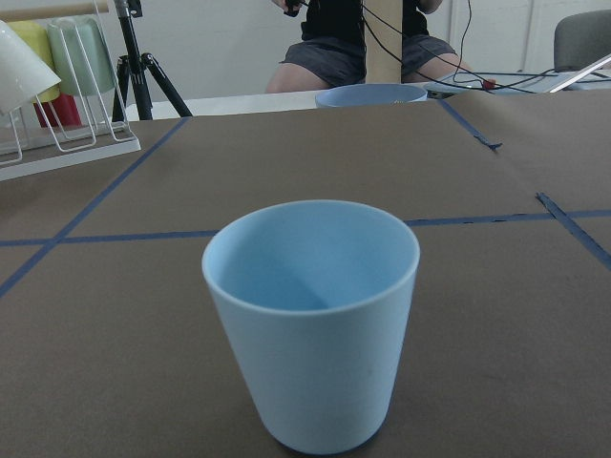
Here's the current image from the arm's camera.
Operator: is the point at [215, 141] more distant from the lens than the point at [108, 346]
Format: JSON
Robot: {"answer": true}
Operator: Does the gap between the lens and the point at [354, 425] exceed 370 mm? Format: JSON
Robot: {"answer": false}
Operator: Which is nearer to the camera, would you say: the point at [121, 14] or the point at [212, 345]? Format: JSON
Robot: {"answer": "point at [212, 345]"}
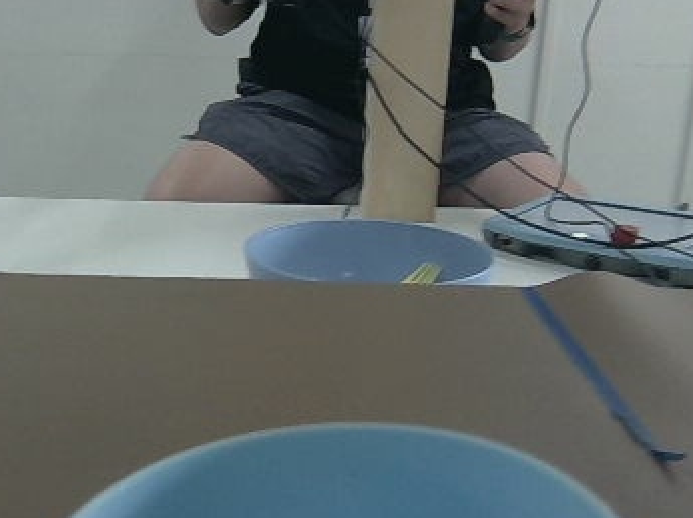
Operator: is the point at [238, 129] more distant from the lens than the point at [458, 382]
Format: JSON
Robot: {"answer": true}
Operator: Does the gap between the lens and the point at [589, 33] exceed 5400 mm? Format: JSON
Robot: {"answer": false}
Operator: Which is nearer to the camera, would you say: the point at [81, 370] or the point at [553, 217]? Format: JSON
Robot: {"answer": "point at [81, 370]"}
